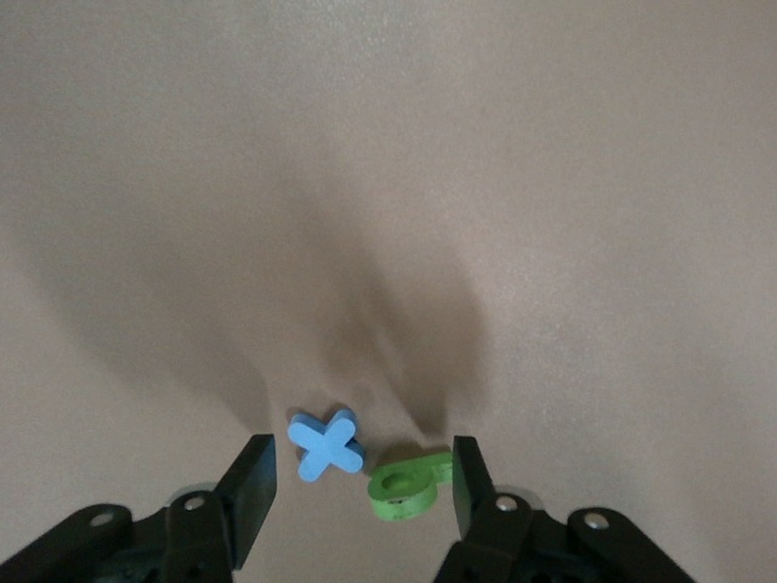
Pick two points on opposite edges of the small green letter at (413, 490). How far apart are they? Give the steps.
Actual size: about 2.1 cm
Edge pixels: (406, 459), (419, 514)
Size in pixels = sqrt((419 - 406)^2 + (514 - 459)^2) = 57 px
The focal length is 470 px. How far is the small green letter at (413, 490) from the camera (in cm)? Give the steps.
Depth = focal length * actual size / size in pixels = 470 * 2.1 / 57 = 17.3 cm
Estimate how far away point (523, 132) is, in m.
0.148
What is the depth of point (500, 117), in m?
0.147
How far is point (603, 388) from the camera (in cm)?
16.7
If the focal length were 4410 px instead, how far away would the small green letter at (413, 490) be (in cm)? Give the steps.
Depth = focal length * actual size / size in pixels = 4410 * 2.1 / 57 = 162.5 cm
